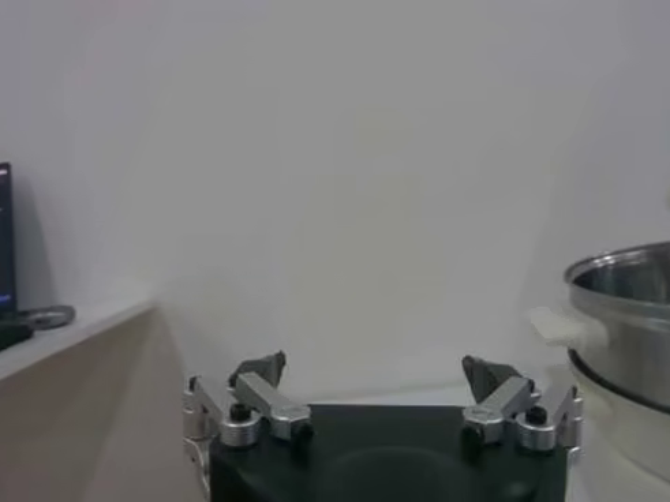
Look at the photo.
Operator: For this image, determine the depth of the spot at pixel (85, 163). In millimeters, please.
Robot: 776
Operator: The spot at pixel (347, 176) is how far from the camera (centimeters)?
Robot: 71.2
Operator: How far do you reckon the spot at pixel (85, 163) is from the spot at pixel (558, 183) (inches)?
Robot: 30.3
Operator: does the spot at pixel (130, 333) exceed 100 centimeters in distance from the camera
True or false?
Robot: false
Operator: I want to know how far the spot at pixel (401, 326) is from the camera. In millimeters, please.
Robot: 729
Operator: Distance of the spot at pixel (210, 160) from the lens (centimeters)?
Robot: 74.2
